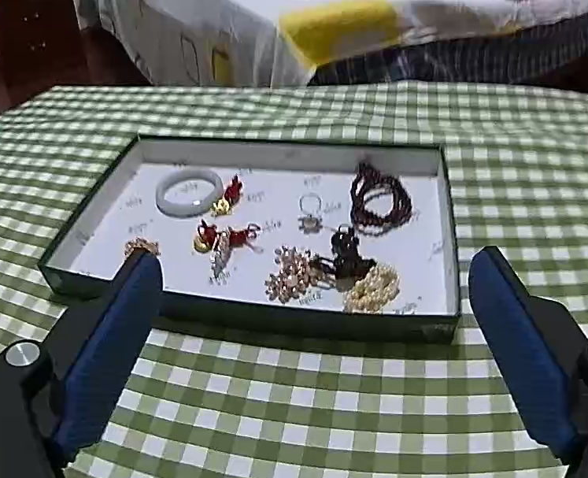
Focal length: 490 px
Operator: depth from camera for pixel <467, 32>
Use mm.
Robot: The scene depth at pixel <467, 32> is 853 mm.
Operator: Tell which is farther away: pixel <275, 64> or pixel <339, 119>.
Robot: In terms of distance to the camera, between pixel <275, 64> and pixel <339, 119> the larger belongs to pixel <275, 64>.
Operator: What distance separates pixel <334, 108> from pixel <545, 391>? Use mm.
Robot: Taking depth into account, pixel <334, 108> and pixel <545, 391> are 577 mm apart.
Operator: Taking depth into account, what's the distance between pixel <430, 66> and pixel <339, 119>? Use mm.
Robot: A straight line from pixel <430, 66> to pixel <339, 119> would be 388 mm long.
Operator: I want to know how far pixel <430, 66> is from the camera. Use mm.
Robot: The distance between the lens and pixel <430, 66> is 836 mm.
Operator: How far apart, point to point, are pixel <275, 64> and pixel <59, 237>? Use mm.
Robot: The distance of pixel <275, 64> from pixel <59, 237> is about 451 mm.
